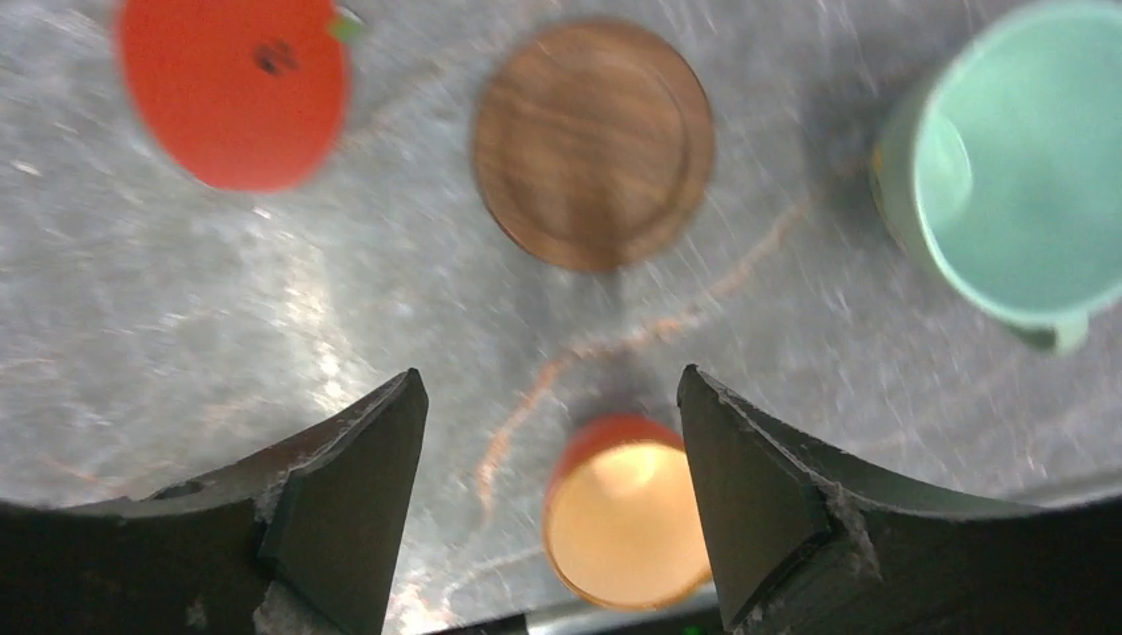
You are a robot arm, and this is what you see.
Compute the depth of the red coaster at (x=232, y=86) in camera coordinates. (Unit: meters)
I'd estimate 0.198 meters.
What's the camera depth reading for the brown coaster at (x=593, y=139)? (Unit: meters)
The depth is 0.207 meters.
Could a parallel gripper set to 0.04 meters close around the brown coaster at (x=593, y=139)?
No.
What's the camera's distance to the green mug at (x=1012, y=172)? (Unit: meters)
About 0.219 meters from the camera.
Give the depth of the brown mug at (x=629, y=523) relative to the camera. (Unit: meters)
It's roughly 0.221 meters from the lens.
